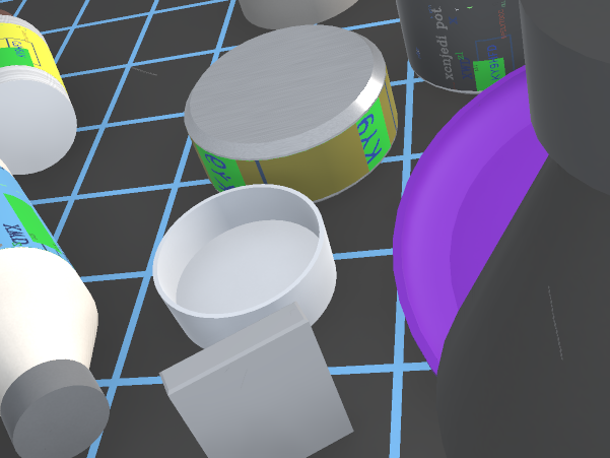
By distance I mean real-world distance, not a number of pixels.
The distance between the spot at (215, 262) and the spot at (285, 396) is 9.4cm.
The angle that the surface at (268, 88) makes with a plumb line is 90°.
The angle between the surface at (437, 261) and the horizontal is 20°.
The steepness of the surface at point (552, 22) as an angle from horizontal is 0°.
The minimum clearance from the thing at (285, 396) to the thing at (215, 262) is 3.4cm.
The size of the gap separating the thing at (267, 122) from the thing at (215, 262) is 0.5cm.
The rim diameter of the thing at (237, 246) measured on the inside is 6.0cm.
